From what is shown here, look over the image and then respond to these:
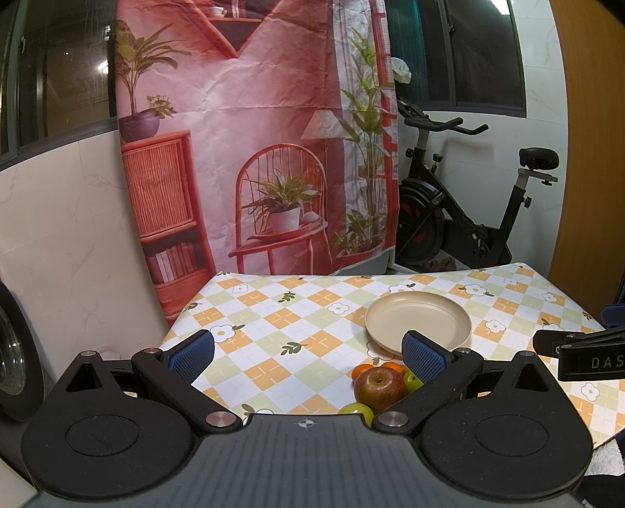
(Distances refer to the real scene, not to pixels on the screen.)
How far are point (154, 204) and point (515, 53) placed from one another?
1.881 metres

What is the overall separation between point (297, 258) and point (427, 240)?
785mm

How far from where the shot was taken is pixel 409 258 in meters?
1.641

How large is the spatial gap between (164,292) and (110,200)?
44.1 cm

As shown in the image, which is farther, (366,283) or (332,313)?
(366,283)

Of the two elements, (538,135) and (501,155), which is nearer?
(538,135)

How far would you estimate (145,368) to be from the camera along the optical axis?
80mm

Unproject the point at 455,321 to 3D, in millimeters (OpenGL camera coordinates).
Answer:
(278, -108, -491)

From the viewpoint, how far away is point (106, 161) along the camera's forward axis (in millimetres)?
853

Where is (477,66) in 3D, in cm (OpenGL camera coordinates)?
(100.3, 116.1, -120.8)

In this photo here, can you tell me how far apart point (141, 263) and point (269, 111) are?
30.22 inches

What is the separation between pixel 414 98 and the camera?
66.27 inches

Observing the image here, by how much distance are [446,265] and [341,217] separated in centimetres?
78.0

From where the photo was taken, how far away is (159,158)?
2.415ft

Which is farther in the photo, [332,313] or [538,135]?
[538,135]

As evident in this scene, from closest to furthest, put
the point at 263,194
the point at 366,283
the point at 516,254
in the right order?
the point at 366,283 < the point at 263,194 < the point at 516,254

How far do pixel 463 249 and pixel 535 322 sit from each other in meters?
1.015

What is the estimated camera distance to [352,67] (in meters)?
1.061

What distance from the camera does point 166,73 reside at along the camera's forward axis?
2.153ft

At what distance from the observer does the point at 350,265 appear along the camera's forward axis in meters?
1.404

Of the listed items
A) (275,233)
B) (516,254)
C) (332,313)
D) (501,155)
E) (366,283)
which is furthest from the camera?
(516,254)

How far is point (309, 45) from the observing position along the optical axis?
2.966 feet

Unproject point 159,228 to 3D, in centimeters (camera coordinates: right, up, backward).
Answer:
(-44.5, 10.8, -80.0)
